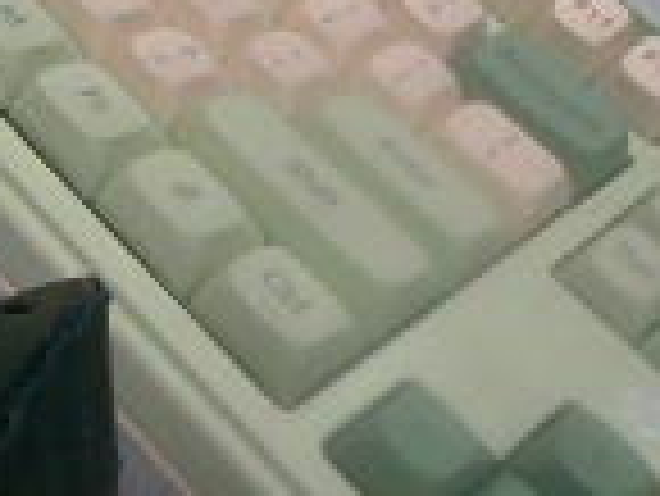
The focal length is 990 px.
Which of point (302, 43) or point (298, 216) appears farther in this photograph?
point (302, 43)

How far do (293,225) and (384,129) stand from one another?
2.9cm

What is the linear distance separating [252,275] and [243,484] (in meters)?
0.03

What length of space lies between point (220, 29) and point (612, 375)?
0.304 ft

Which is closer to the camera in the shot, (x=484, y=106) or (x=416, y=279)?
(x=416, y=279)

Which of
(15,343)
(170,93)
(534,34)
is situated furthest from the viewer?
(534,34)

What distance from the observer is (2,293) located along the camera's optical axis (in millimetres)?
166

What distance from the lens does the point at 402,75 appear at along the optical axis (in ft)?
0.62

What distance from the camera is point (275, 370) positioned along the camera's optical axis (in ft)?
0.47

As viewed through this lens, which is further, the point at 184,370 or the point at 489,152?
the point at 489,152

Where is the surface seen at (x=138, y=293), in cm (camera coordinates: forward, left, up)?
(14.9, 2.9, -0.7)

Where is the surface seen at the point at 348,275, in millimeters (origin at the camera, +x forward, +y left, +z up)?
(155, -3, -4)

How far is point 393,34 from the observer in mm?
198

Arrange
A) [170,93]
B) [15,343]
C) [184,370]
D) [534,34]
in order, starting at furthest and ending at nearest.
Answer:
[534,34] → [170,93] → [184,370] → [15,343]

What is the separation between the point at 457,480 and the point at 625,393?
3.9cm

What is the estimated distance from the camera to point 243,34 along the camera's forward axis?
187 mm

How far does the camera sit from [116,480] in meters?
0.10

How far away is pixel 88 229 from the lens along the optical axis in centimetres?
15.5

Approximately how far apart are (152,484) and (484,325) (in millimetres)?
59

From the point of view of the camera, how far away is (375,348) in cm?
15.3

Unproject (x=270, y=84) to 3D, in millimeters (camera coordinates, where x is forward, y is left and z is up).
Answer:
(179, 10, 29)

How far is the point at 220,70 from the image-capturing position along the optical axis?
0.18 meters
